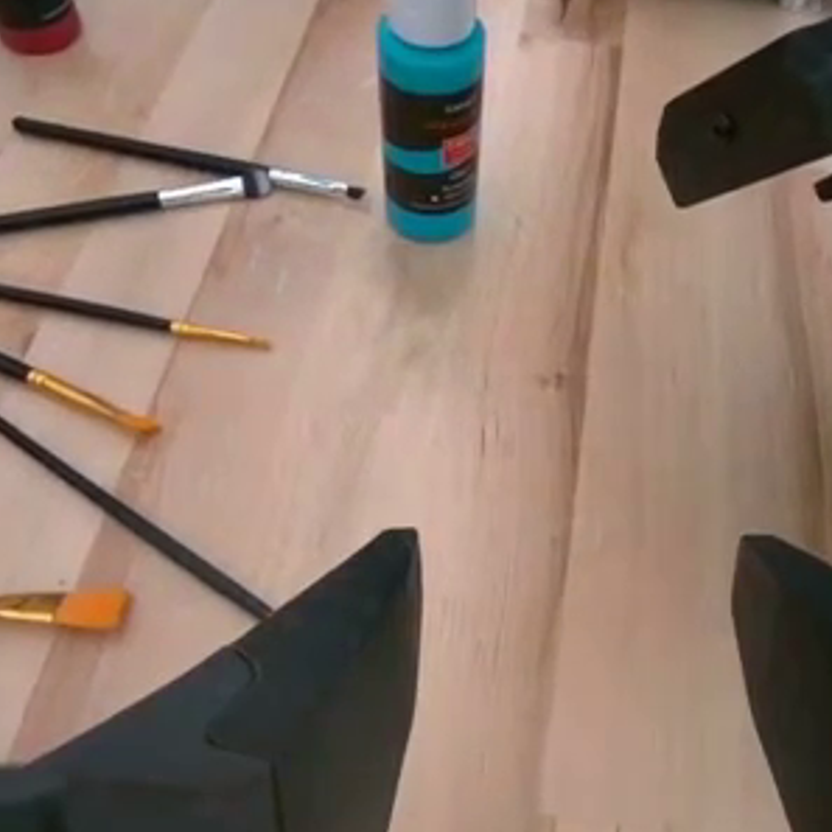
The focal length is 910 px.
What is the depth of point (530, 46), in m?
0.40
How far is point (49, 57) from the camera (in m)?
0.37
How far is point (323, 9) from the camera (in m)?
0.40
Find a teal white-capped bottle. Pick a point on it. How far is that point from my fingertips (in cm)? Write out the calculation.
Where the fingertips would meet: pixel (596, 629), depth ≈ 10.9 cm
Teal white-capped bottle: pixel (432, 107), depth ≈ 28.5 cm
Ahead = object depth - fingertip depth = 28.5 - 10.9 = 17.6 cm
Right of the fingertips ≈ -3.4 cm
Down from the fingertips ≈ -13.4 cm
Total distance = √(ahead² + right² + down²) = √(17.6² + (-3.4)² + (-13.4)²) = 22.4 cm
